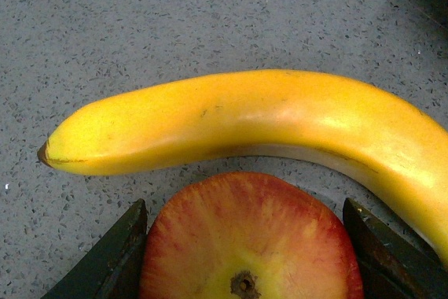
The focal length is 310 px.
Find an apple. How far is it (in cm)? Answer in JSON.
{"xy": [244, 249], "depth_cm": 7.4}
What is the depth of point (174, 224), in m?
0.079
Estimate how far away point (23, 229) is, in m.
0.142
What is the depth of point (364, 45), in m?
0.176
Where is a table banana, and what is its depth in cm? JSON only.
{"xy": [335, 122], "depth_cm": 11.8}
